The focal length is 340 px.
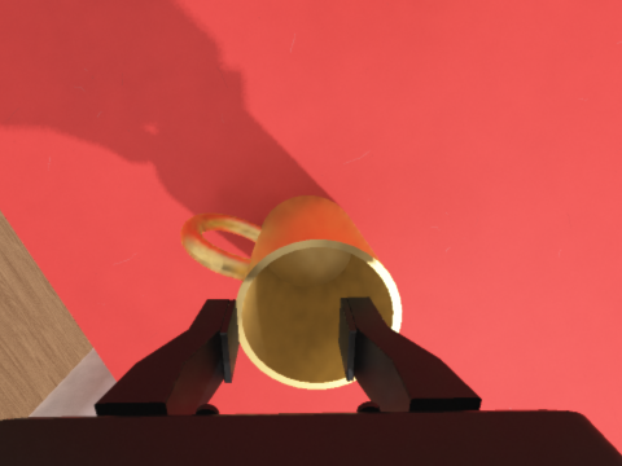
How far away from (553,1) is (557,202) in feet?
0.384

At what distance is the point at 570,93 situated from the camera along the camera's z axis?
0.217 m

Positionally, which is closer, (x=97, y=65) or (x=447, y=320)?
(x=97, y=65)

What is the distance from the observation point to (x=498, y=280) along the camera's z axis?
248 millimetres

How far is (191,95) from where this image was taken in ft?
0.670

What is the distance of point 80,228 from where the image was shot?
0.728ft

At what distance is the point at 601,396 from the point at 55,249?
0.417m

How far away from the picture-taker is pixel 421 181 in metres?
0.226

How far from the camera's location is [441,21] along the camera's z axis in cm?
20.2

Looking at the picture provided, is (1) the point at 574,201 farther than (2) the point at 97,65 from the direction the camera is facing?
Yes

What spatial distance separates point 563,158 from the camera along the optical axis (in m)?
0.227

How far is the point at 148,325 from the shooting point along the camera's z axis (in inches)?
9.59

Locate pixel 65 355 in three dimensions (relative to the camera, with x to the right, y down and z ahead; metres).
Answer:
(-0.718, 0.357, 0.959)

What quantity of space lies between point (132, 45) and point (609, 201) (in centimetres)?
31.3

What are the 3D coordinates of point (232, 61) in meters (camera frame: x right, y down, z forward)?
(-0.047, -0.101, 0.201)

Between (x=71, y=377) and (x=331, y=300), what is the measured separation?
0.302m
